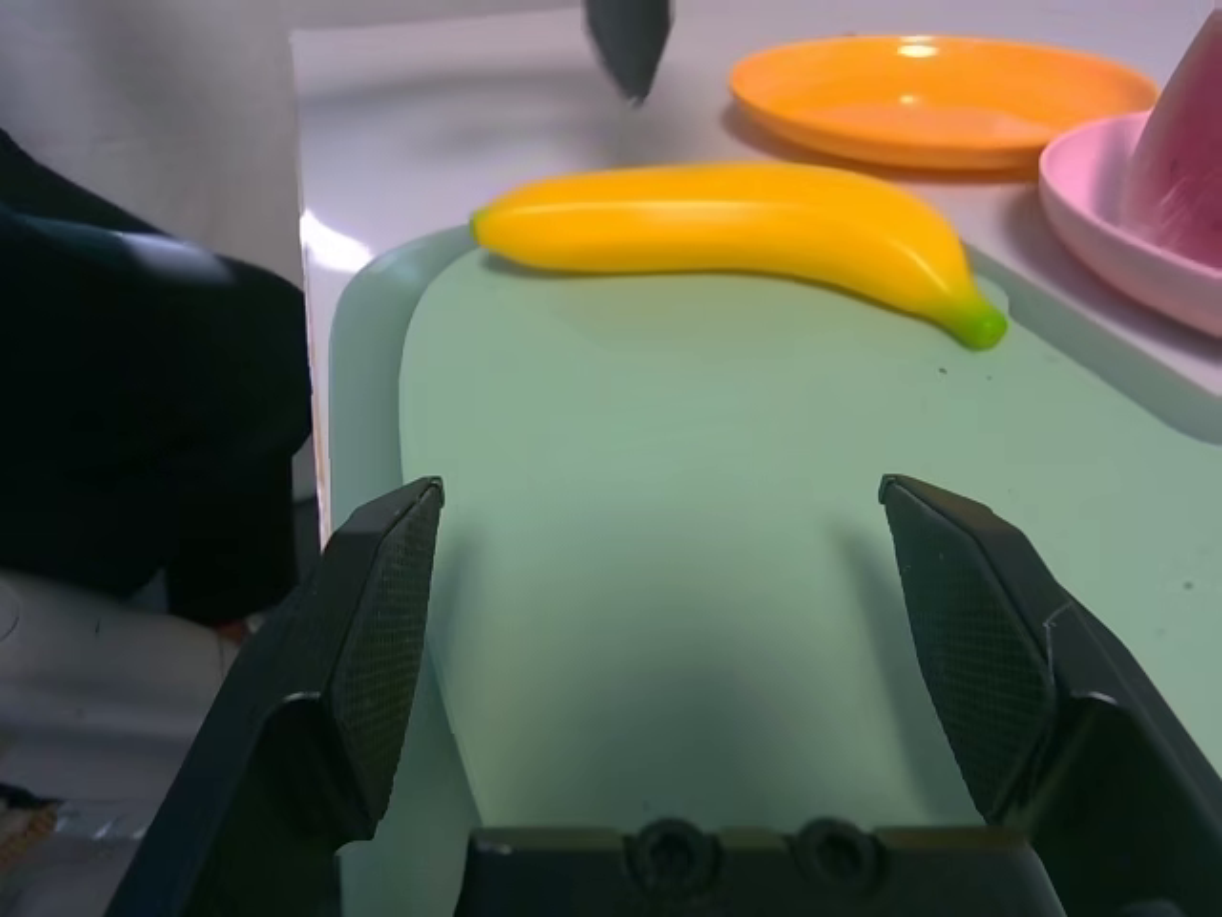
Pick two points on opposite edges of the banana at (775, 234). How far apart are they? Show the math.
Actual span: about 14.5 cm
Endpoints: (520, 188), (969, 270)
Apparent span = sqrt((969 - 520)^2 + (270 - 188)^2) = 456 px
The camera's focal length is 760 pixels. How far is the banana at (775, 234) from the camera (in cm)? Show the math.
Depth = focal length * actual span / apparent span = 760 * 14.5 / 456 = 24.2 cm
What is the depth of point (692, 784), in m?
0.122
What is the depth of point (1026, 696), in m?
0.083
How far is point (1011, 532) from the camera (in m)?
0.101
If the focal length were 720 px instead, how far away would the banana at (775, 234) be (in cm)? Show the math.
Depth = focal length * actual span / apparent span = 720 * 14.5 / 456 = 22.9 cm
